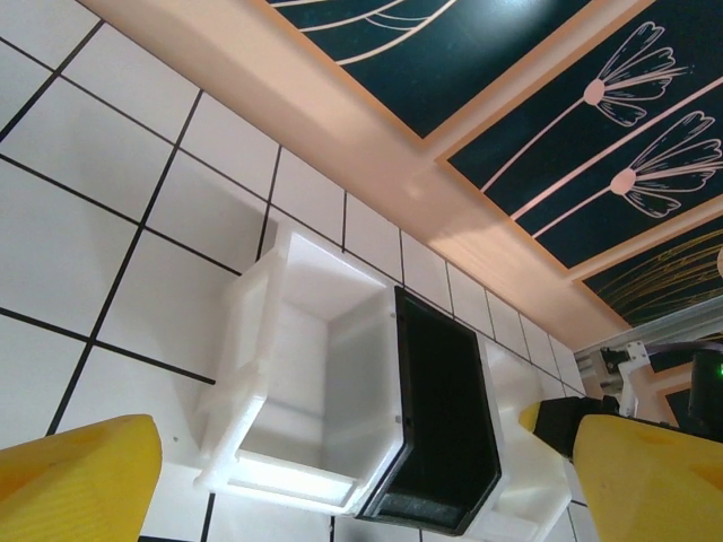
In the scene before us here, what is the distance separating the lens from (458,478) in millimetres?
392

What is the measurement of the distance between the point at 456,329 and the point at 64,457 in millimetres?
395

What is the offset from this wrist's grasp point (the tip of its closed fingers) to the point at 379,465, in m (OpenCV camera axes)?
(0.012, 0.098, 0.212)

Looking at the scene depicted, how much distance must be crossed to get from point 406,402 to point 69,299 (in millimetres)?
236

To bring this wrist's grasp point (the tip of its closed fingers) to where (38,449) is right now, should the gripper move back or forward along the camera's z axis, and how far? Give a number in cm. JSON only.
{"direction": "back", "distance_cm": 2.0}

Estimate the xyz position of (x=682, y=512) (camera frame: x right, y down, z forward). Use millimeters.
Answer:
(46, 34, 63)

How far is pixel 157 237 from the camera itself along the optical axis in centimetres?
34.2

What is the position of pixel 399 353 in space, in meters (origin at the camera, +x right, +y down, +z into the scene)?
(0.032, 0.064, 0.354)

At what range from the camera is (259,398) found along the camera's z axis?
249 mm

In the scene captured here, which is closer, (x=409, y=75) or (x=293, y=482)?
(x=293, y=482)

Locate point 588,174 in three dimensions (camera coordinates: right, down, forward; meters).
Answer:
(0.288, -0.125, 0.560)

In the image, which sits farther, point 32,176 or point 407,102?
point 407,102

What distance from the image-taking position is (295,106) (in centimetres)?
48.6

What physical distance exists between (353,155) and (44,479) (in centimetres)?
50.2

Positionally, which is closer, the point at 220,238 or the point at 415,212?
the point at 220,238

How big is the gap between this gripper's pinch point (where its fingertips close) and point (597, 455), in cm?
4.5

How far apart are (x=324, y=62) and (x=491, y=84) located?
6.94 inches

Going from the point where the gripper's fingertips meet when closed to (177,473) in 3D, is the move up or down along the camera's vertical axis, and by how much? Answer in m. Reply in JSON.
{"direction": "down", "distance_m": 0.089}

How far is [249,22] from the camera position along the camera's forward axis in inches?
16.48

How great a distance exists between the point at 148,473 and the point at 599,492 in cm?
8.9

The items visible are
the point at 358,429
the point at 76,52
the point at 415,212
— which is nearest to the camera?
the point at 358,429

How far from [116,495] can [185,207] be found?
327 millimetres

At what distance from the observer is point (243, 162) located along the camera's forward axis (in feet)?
1.490

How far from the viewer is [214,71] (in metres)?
0.454

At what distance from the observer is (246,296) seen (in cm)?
32.6

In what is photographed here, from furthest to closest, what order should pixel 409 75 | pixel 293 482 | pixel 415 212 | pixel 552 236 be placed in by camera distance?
1. pixel 552 236
2. pixel 415 212
3. pixel 409 75
4. pixel 293 482

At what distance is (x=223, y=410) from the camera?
26.9 centimetres
